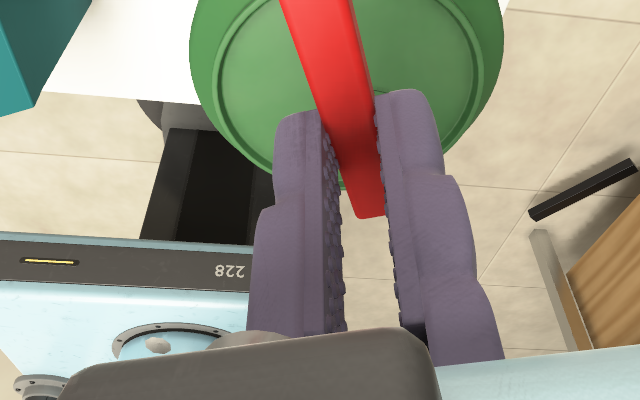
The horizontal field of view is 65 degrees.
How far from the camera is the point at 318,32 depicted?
3.61 inches

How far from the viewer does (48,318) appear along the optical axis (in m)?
0.51

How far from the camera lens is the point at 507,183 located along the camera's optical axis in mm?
1620

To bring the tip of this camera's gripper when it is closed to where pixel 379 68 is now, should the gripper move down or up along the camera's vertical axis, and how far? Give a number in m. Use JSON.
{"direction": "up", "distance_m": 0.037}

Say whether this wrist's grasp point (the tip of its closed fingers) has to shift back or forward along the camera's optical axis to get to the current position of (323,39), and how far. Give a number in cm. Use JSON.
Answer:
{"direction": "back", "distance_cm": 2.5}

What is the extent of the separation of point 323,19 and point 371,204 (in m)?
0.05

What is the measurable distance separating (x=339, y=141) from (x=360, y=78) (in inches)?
0.68

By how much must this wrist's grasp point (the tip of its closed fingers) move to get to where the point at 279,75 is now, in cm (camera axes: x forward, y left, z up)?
(8.4, 1.9, 3.4)

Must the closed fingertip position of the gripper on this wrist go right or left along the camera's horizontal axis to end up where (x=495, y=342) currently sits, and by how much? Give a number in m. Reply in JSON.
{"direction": "right", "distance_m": 0.021}

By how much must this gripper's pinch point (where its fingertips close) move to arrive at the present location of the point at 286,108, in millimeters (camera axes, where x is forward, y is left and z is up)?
(97, 17, 23)

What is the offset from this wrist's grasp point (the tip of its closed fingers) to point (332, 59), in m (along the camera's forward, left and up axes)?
(-0.022, 0.001, 0.011)

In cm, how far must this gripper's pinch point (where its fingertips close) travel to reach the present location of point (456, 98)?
11.2

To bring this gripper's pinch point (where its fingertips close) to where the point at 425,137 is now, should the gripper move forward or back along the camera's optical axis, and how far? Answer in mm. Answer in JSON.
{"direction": "back", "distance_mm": 20}

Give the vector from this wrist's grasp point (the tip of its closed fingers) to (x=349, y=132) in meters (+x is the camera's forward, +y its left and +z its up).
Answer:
(-0.008, -0.004, -0.001)

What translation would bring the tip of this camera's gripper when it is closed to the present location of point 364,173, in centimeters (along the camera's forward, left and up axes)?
(0.2, -0.8, -1.0)

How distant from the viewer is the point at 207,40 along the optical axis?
19.6 centimetres

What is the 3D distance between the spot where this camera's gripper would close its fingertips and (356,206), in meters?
0.02

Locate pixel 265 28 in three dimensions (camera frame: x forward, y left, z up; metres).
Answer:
(0.186, 0.020, 0.064)

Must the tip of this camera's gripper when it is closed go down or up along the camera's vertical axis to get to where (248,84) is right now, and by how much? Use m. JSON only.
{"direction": "up", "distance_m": 0.031}
